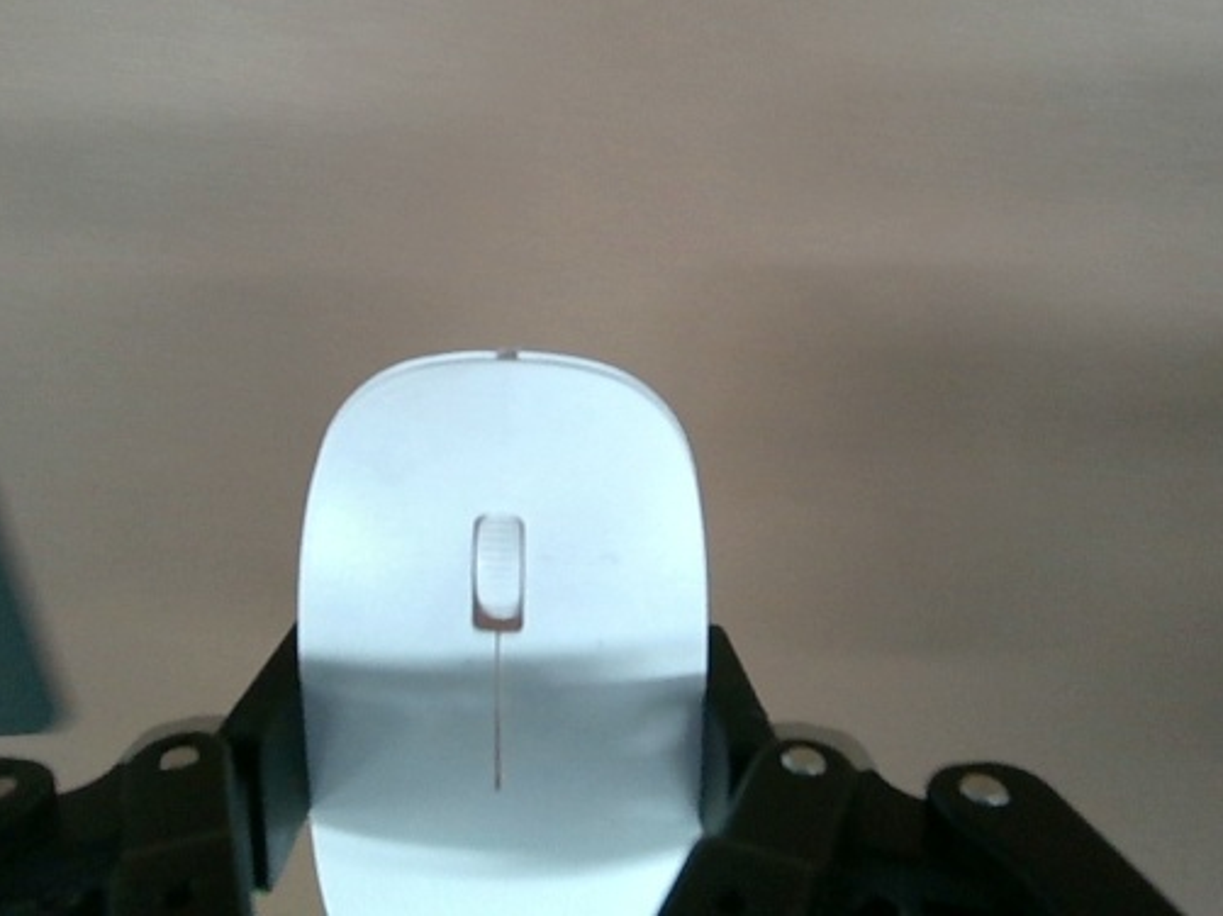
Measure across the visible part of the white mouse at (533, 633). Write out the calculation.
Actual size ≈ 5.9 cm
Endpoints: (300, 633), (705, 633)
Apparent size = 705 - 300 = 405 px
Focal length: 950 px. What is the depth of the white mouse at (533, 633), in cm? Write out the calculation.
Depth = focal length × actual size / apparent size = 950 × 5.9 / 405 = 13.8 cm
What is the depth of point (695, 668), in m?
0.136
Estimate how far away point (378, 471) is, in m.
0.136
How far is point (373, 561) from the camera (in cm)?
13.6
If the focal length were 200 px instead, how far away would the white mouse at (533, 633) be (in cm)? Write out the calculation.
Depth = focal length × actual size / apparent size = 200 × 5.9 / 405 = 2.9 cm
